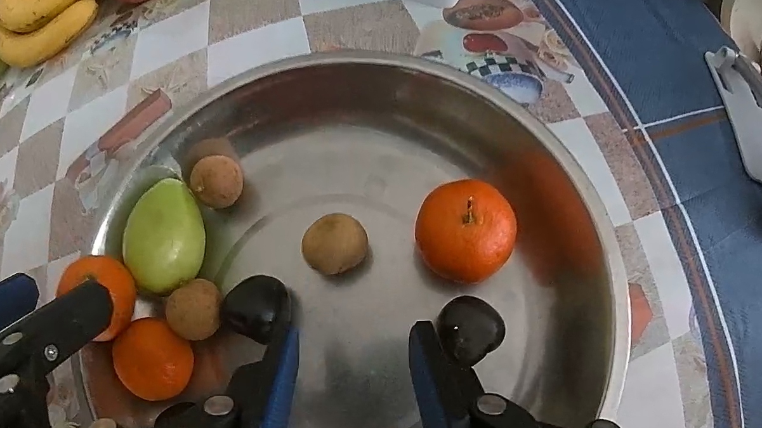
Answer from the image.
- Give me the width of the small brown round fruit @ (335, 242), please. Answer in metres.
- Approximately 0.028 m.
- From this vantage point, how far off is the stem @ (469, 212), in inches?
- Approximately 5.3 in.
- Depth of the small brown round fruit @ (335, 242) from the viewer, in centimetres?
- Approximately 15.3 cm.
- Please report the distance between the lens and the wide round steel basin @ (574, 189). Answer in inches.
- Approximately 5.2 in.
